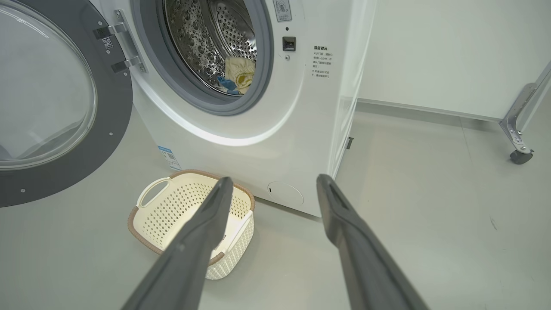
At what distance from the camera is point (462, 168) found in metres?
0.737

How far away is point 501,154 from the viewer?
775 millimetres

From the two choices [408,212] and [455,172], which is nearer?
[408,212]

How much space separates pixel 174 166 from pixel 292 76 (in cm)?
60.1

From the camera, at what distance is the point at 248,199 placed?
543 mm

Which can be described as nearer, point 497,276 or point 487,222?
point 497,276

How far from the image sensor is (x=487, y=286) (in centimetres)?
46.1

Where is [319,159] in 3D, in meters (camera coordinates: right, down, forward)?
(0.095, 0.012, 0.454)

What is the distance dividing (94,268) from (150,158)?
0.464 m

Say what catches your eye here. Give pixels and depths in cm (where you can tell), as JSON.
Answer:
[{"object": "basket", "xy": [171, 215], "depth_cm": 63.1}, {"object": "white wall panel", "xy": [430, 52], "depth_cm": 77.5}, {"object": "clothes", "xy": [240, 73], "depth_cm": 59.4}, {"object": "caster", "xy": [520, 156]}]

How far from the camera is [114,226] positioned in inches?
26.25

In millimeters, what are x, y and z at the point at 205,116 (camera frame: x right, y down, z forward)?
(-177, -97, 552)

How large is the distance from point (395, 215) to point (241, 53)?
70.1 cm

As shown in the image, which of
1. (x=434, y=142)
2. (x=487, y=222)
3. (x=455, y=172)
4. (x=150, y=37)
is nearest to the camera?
(x=150, y=37)

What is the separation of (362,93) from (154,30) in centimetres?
82.9

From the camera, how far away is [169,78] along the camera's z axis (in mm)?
510

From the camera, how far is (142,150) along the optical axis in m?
0.966

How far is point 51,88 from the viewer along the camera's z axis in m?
0.387
